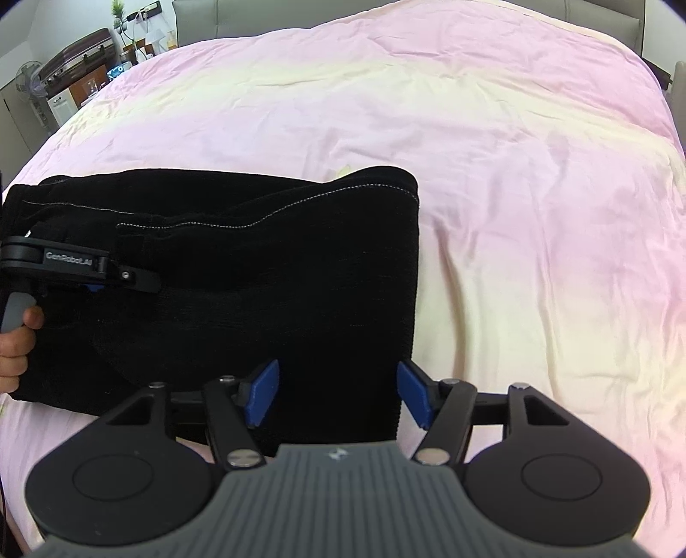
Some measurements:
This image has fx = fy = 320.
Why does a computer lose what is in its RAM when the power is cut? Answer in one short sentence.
Ordinary RAM is volatile, so it needs constant power to hold its data.

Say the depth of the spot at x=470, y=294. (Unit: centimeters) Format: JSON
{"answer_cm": 22.3}

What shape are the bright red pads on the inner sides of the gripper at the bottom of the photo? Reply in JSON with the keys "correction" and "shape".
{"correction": "The pads are blue, not red.", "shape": "roughly rectangular"}

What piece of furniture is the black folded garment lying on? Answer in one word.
Bed

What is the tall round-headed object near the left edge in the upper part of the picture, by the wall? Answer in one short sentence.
It looks like a standing electric fan.

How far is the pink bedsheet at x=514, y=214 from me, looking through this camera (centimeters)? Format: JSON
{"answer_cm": 26.2}

